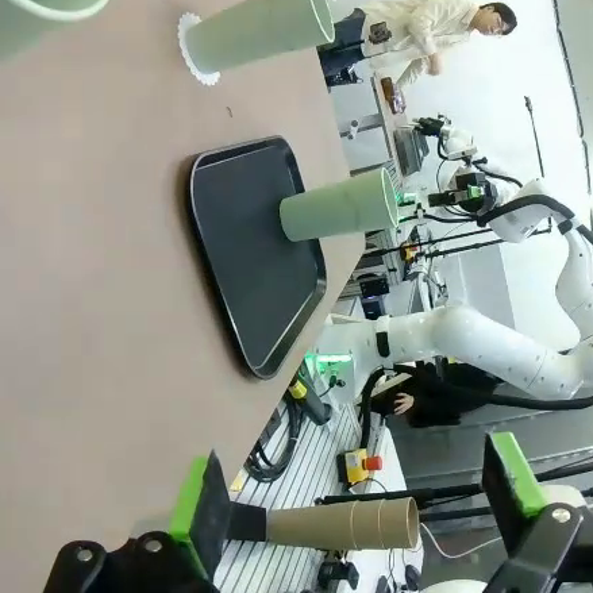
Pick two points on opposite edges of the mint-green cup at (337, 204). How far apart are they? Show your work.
Physical size ≈ 6.9 cm
Edge pixels: (333, 184), (343, 233)
Size in the image = sqrt((343 - 333)^2 + (233 - 184)^2) = 50 px
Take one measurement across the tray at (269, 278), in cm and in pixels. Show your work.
Physical size ≈ 26.0 cm
Edge pixels: (231, 148), (288, 351)
Size in the image = sqrt((288 - 231)^2 + (351 - 148)^2) = 211 px
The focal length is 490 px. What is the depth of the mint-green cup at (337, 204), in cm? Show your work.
Depth = focal length * physical size / size in the image = 490 * 6.9 / 50 = 67.6 cm
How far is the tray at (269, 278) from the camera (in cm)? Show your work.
Depth = focal length * physical size / size in the image = 490 * 26.0 / 211 = 60.4 cm
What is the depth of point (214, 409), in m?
0.447
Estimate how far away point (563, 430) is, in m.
3.749
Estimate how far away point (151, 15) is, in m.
0.431
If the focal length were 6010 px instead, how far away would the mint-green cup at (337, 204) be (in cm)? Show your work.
Depth = focal length * physical size / size in the image = 6010 * 6.9 / 50 = 829.4 cm
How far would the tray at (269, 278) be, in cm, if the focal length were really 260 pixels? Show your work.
Depth = focal length * physical size / size in the image = 260 * 26.0 / 211 = 32.0 cm
